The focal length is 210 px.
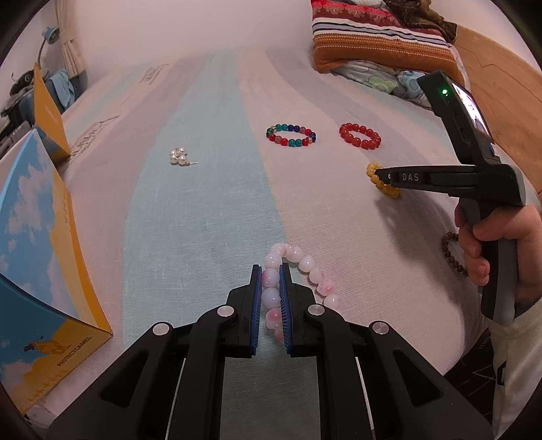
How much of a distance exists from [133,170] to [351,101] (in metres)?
0.508

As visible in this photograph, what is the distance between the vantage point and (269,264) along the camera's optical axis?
0.443 ft

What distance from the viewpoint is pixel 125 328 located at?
0.371 ft

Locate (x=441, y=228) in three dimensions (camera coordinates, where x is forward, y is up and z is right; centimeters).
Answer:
(18.7, -0.7, 20.7)

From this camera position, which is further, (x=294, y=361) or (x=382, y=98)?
(x=382, y=98)

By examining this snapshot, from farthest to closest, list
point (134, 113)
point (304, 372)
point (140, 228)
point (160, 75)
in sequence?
point (160, 75) > point (134, 113) > point (140, 228) > point (304, 372)

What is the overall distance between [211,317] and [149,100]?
59.9cm

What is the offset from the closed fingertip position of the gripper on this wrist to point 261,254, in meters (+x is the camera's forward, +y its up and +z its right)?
(0.029, 0.010, -0.006)

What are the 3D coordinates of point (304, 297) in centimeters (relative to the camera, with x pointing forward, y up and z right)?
(9.0, -3.4, 1.6)

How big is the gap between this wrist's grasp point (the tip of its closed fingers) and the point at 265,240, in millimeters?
42

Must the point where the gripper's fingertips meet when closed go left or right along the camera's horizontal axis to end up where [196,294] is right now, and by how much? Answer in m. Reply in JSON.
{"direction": "left", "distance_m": 0.052}

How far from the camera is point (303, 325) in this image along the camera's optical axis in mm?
73

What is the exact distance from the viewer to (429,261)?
6.28 inches

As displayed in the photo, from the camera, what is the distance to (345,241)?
0.171 meters

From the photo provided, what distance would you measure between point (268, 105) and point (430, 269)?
15.12 inches

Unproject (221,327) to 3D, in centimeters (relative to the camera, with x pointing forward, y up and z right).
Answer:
(7.0, -3.9, -1.8)

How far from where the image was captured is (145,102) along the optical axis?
0.428m

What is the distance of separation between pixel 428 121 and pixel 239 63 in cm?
75.0

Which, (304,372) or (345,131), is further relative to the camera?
(345,131)

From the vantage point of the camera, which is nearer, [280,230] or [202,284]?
[202,284]

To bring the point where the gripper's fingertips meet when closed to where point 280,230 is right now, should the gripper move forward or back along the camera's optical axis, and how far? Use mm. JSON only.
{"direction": "forward", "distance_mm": 44}

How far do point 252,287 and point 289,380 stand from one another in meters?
0.073

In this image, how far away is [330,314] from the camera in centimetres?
7.4

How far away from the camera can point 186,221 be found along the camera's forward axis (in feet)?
0.573

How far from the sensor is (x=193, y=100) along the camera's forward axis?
39.3cm

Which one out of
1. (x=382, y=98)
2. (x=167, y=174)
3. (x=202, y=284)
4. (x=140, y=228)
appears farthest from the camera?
(x=382, y=98)

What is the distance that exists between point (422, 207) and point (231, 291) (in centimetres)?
23.7
